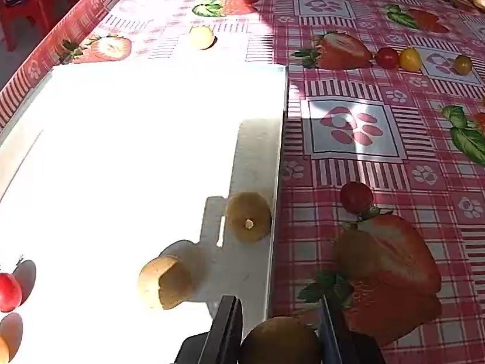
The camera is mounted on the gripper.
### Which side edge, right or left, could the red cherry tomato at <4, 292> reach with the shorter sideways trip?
left

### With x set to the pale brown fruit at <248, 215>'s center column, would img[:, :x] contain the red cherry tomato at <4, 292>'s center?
yes

